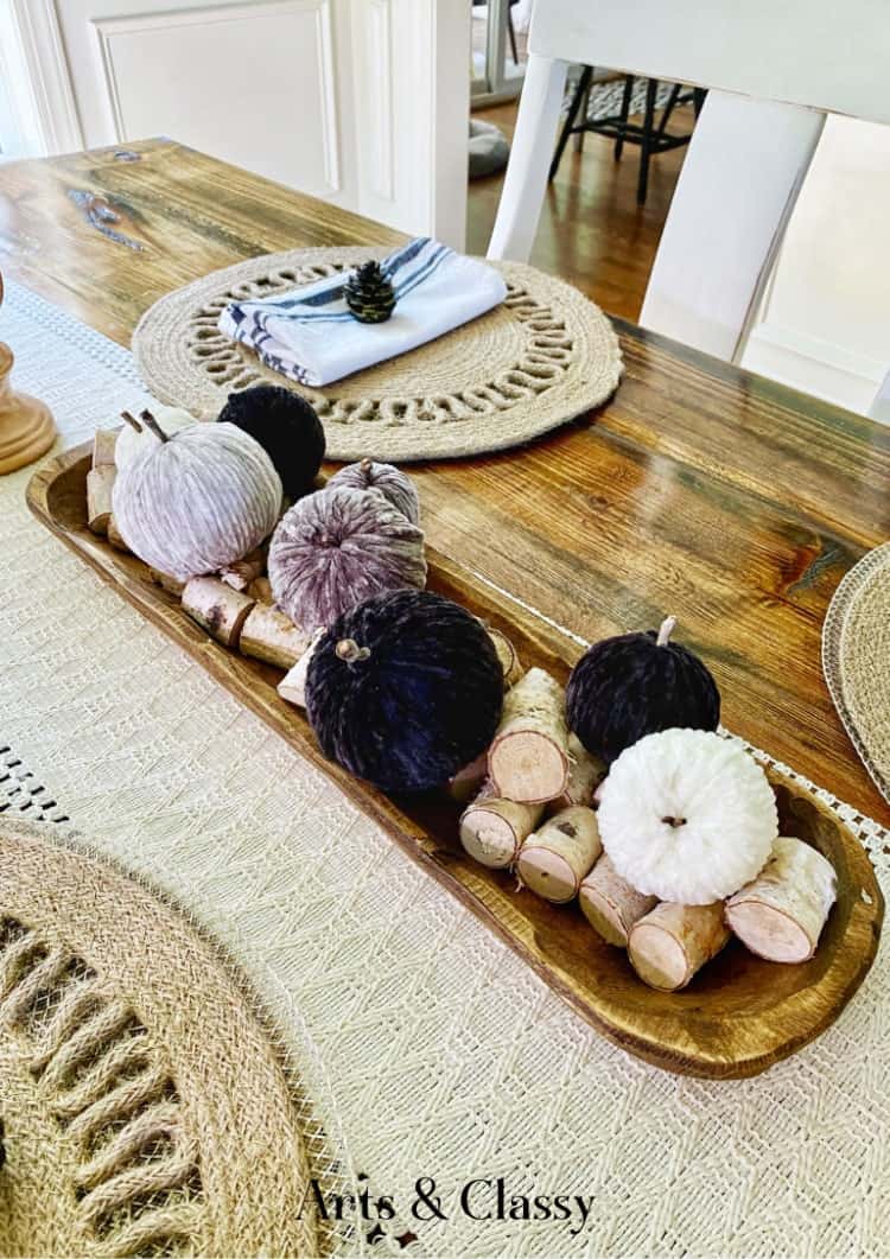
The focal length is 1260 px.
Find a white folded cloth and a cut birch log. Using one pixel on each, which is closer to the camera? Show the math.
White folded cloth: at (355, 345), depth ≈ 104.2 cm
Cut birch log: at (532, 742), depth ≈ 58.1 cm
Depths: 58.1 < 104.2
Answer: cut birch log
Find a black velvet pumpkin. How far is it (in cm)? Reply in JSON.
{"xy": [405, 692], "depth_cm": 56.3}
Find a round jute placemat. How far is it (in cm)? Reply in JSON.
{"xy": [408, 388], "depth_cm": 102.8}
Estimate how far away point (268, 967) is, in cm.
59.6
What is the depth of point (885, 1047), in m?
0.572
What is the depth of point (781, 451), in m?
0.956
